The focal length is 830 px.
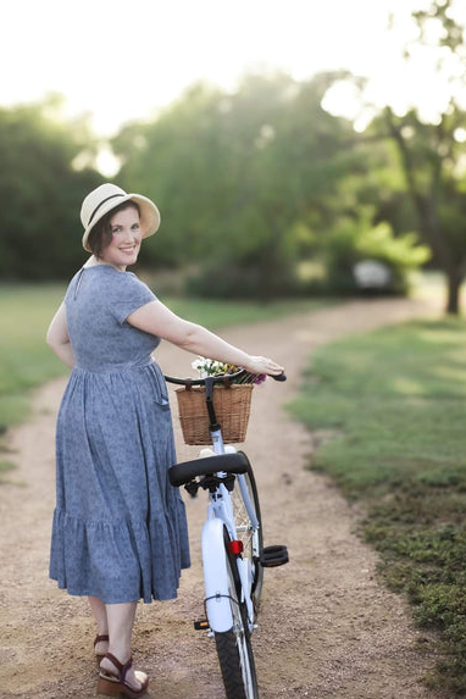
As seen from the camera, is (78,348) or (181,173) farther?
(181,173)

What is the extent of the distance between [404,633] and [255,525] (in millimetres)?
846

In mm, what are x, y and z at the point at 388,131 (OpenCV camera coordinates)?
(3925, -5511, 21005)

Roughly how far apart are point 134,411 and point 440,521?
291cm

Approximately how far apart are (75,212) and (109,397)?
138ft

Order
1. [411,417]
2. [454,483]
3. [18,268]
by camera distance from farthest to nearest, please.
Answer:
[18,268] → [411,417] → [454,483]

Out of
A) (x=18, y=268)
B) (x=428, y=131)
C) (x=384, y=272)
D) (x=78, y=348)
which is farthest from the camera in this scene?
(x=18, y=268)

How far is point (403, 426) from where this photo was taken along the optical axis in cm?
847

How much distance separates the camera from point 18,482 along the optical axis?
6847 mm

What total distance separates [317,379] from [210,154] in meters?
11.1

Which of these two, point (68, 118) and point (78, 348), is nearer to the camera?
point (78, 348)

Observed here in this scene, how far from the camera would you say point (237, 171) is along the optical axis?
21306 mm

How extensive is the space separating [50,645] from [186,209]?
764 inches

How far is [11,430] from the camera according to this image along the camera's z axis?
8.93 meters

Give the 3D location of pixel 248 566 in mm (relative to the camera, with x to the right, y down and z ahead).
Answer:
(65, 920, 3511)

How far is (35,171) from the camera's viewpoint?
149ft

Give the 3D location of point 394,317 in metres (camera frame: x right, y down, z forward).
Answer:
(4.31, -0.85, 22.19)

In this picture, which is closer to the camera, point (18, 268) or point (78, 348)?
point (78, 348)

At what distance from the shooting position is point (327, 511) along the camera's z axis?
5.83 meters

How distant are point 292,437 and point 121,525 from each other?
5201 mm

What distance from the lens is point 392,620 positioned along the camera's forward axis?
3975 millimetres

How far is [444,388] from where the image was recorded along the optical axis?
35.2 ft

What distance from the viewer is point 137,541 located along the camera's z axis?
3.21 m
